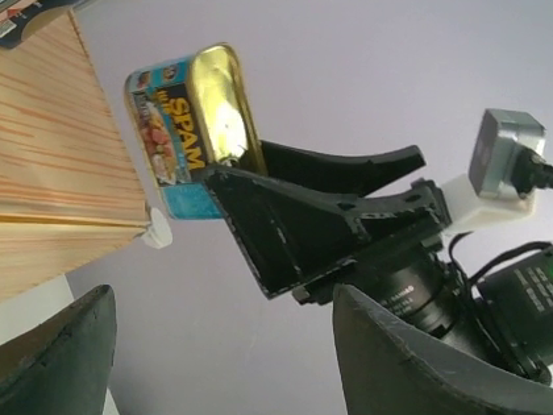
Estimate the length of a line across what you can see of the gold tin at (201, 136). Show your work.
True span: about 6.5 cm
Edges: (146, 155), (252, 119)
Span in the image = sqrt((252 - 146)^2 + (155 - 119)^2) = 112 px
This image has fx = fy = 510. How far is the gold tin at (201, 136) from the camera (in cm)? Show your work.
Distance = focal length * true span / span in the image = 510 * 6.5 / 112 = 29.6 cm
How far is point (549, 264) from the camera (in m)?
0.29
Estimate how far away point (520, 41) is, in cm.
74.6
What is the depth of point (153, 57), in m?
0.86
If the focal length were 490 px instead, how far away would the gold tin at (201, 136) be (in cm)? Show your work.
Distance = focal length * true span / span in the image = 490 * 6.5 / 112 = 28.4 cm
